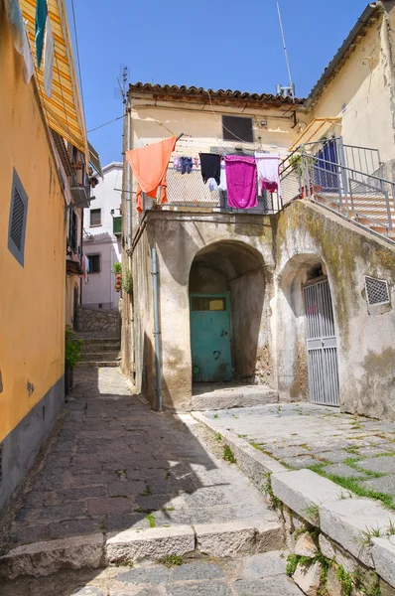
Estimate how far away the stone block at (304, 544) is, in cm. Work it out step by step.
Opposite edges: (306, 531), (306, 557)
Physical span ≈ 19.8 cm
Apparent span = 557 − 531 = 26 px
Focal length ≈ 410 px
Depth = focal length × physical span / apparent span = 410 × 19.8 / 26 = 312.2 cm
